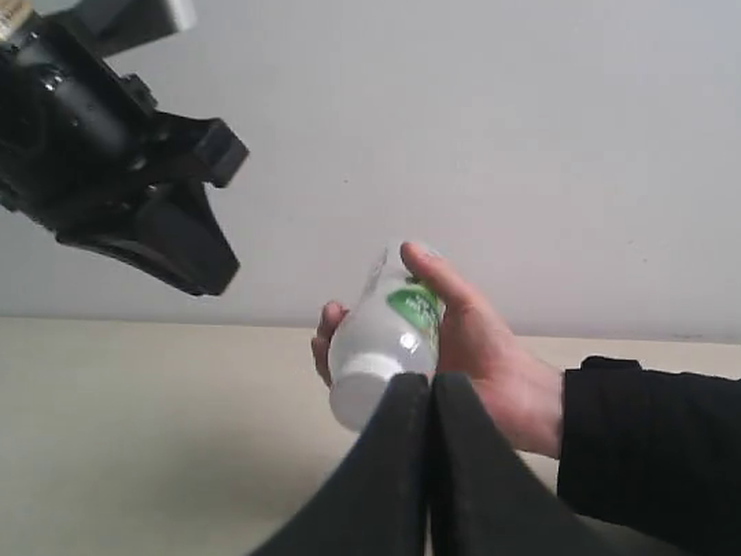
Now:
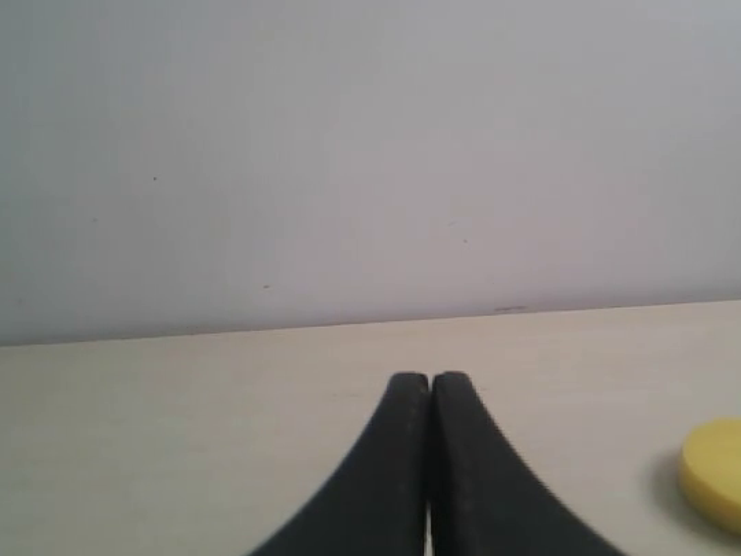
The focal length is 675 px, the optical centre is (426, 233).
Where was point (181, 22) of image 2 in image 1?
[384, 36]
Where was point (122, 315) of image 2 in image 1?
[310, 305]
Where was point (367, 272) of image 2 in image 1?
[540, 285]
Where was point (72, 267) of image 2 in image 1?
[271, 258]
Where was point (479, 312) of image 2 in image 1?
[656, 337]
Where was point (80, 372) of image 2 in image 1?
[273, 355]
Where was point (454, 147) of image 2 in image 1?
[643, 163]
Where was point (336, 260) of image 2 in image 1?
[510, 270]
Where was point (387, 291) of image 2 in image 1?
[559, 306]
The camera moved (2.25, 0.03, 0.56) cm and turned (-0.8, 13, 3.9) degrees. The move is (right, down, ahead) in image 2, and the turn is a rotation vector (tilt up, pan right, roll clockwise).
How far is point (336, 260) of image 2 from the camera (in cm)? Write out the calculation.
Same point in image 1: (510, 270)
Lens distortion: small
Without the rotation = (510, 270) rotated by (0.8, -13, -3.9) degrees = (358, 260)
Disparity in x = 358 - 336 = 22 px
Pixels from centre = 358 - 426 = -68 px
Depth = (focal length × move right - pixels from centre × move ahead) / disparity = (675 × 2.25 - (-68) × 0.56) / 22 = (1518.75 - (-38.08)) / 22 = 1556.83 / 22 = 70.8 cm
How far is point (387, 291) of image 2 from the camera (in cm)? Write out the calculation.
Same point in image 1: (559, 306)
Lens distortion: small
Without the rotation = (559, 306) rotated by (0.8, -13, -3.9) degrees = (408, 291)
Disparity in x = 408 - 387 = 21 px
Pixels from centre = 408 - 426 = -18 px
Depth = (focal length × move right - pixels from centre × move ahead) / disparity = (675 × 2.25 - (-18) × 0.56) / 21 = (1518.75 - (-10.08)) / 21 = 1528.83 / 21 = 72.8 cm
